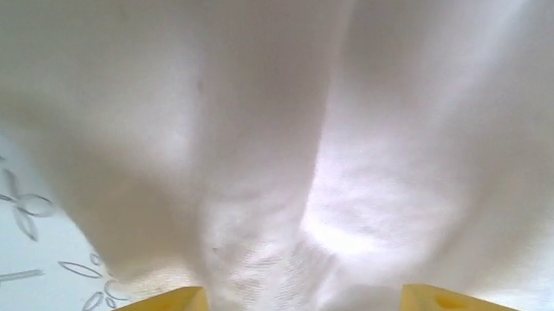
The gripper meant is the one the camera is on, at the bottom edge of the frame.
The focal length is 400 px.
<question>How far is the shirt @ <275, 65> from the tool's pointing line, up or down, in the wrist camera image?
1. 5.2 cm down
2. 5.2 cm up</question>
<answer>2</answer>
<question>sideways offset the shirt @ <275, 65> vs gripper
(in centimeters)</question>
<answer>0.7 cm to the left</answer>
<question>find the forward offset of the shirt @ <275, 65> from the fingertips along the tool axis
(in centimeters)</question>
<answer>1.8 cm</answer>
